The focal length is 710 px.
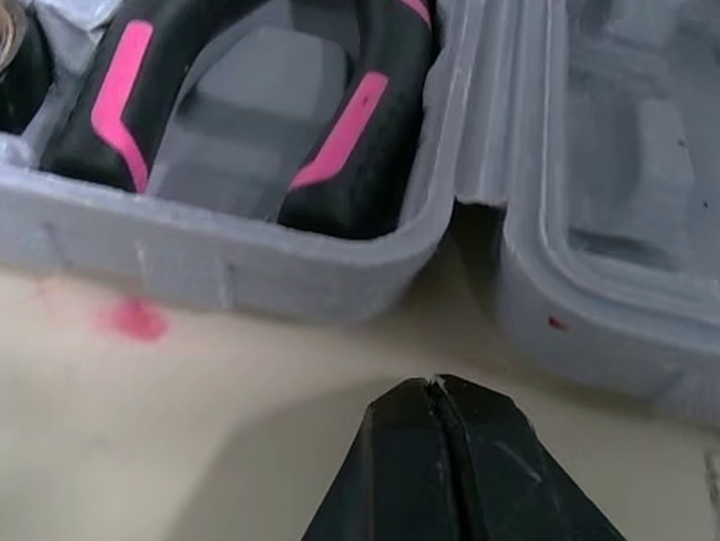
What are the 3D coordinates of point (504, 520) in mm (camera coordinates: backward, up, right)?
(-63, -23, 13)

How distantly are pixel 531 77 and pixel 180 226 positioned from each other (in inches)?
2.52

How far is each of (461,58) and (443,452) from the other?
77mm

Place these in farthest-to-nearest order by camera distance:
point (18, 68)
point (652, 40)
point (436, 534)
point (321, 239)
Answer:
point (652, 40)
point (18, 68)
point (321, 239)
point (436, 534)

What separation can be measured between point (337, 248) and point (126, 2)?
64 mm

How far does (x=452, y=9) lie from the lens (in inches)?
5.41

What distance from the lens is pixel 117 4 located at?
12.8cm

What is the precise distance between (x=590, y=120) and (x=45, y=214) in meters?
0.10

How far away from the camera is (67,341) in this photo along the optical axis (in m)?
0.11

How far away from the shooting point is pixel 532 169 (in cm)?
10.6

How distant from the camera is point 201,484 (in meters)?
0.10

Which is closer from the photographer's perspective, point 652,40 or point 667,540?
point 667,540

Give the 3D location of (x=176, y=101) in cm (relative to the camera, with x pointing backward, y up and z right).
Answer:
(-12.7, 3.0, -3.2)

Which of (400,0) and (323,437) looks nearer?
(323,437)

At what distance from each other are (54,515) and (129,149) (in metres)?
0.05

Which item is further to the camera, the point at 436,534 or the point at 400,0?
the point at 400,0

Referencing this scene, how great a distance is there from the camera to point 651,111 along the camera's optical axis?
139 millimetres

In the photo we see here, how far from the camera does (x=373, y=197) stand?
4.24 inches

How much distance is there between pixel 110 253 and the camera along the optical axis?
0.10 m

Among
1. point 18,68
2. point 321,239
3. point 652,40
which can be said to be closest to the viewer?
point 321,239

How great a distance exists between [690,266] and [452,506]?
78mm

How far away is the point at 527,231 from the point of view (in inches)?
3.91

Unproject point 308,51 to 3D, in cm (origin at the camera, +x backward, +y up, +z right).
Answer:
(-14.5, 4.4, -1.0)
